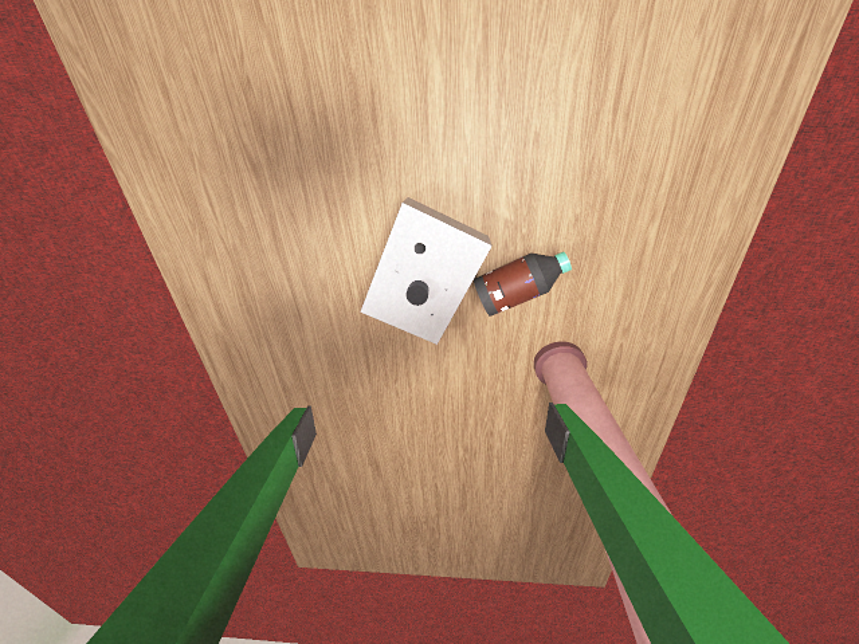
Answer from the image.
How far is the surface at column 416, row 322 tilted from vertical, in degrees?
90
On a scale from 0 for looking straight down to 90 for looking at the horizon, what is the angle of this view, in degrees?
29
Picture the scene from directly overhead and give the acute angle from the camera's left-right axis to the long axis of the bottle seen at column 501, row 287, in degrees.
28
